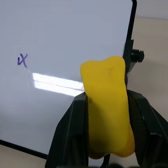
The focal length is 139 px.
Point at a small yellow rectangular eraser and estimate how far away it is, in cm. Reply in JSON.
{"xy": [107, 105], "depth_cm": 8.7}
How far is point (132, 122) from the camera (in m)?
0.083
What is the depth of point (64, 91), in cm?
14.9
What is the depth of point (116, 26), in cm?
16.0
